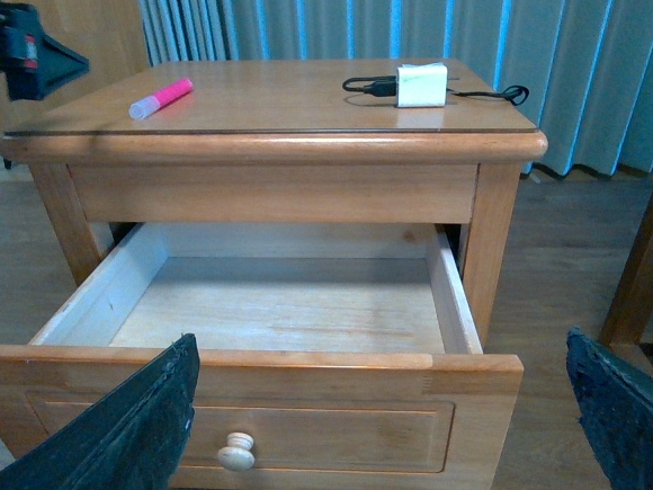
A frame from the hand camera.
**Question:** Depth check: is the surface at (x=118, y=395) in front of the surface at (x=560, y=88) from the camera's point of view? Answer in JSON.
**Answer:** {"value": true}

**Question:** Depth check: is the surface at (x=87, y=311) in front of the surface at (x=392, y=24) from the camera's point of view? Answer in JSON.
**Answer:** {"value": true}

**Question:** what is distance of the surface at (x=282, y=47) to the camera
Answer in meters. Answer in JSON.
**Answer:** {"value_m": 1.34}

